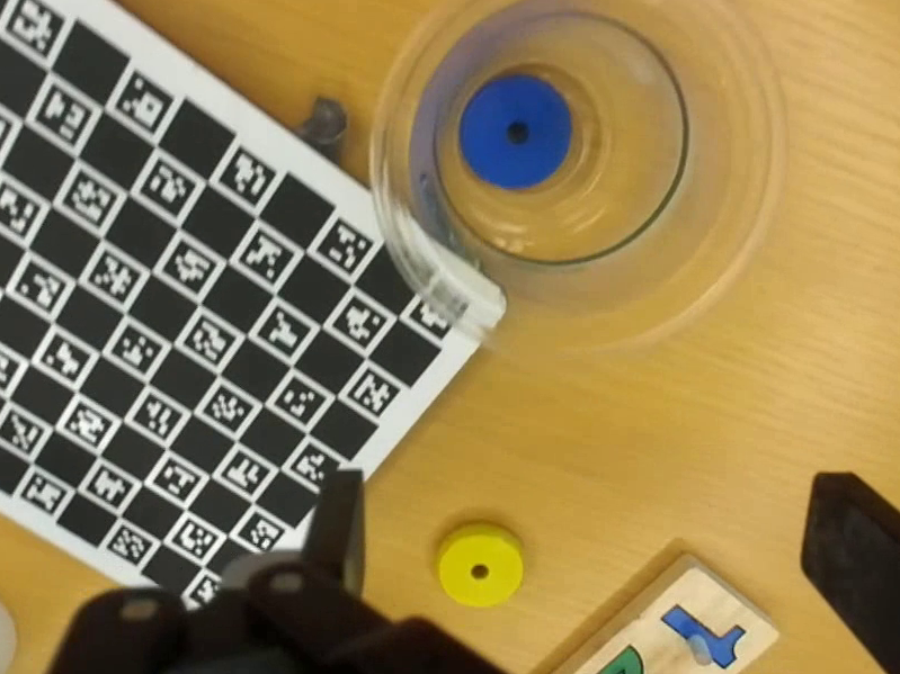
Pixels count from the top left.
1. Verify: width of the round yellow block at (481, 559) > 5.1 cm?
No
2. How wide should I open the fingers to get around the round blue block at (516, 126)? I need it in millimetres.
Best guess: 38 mm.
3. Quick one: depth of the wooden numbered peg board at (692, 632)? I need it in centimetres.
34.4 cm.
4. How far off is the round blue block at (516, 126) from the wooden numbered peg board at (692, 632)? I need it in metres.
It's about 0.217 m.
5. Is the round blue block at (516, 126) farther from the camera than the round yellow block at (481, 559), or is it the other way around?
The round yellow block is more distant.
